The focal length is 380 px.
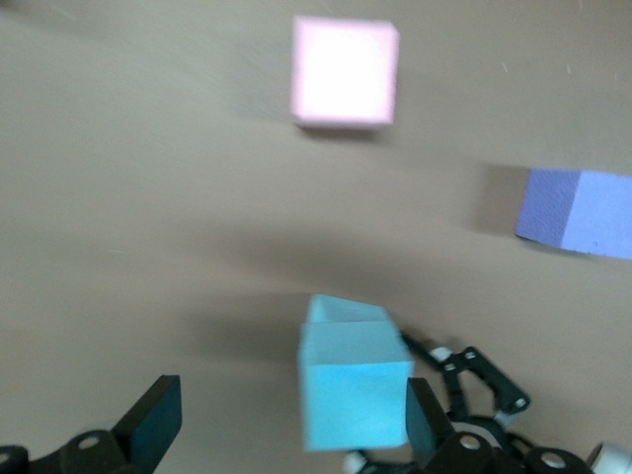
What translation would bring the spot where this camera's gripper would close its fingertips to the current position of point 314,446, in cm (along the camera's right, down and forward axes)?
(0.8, 6.4, 6.9)

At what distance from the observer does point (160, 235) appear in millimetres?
319

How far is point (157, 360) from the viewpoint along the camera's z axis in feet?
1.123

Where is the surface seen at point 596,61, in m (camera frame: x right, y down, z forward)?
(0.230, -0.149, 0.314)

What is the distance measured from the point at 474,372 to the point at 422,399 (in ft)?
0.701

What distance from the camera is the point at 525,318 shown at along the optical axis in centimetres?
36.0

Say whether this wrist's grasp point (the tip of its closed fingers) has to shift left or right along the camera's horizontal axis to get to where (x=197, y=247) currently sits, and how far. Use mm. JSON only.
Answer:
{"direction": "left", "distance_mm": 93}

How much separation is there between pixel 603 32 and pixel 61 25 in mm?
423

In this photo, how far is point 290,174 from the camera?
1.038ft

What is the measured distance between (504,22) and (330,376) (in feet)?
0.988

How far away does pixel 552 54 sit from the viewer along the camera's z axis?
0.311 meters

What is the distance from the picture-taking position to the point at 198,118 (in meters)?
0.302

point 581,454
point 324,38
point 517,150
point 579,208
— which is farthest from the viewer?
point 581,454

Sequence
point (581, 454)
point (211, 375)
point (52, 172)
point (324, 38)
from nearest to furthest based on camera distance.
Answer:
point (324, 38) → point (52, 172) → point (211, 375) → point (581, 454)

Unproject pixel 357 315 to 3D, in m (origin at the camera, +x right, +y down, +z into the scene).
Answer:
(0.032, 0.061, 0.317)

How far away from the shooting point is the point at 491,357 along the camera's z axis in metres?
0.366

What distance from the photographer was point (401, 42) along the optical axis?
11.83 inches

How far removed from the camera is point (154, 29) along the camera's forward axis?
0.939 feet

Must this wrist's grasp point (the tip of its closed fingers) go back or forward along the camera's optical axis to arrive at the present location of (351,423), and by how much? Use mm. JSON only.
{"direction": "forward", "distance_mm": 66}

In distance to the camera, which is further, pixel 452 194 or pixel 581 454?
pixel 581 454

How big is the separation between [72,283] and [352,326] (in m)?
0.239

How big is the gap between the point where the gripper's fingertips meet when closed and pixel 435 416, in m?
0.065

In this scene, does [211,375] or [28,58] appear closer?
[28,58]

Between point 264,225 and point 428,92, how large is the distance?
173 millimetres

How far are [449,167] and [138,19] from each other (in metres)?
0.270

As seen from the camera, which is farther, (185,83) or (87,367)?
(87,367)

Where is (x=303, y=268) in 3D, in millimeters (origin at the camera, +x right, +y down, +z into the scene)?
(-13, 23, 334)
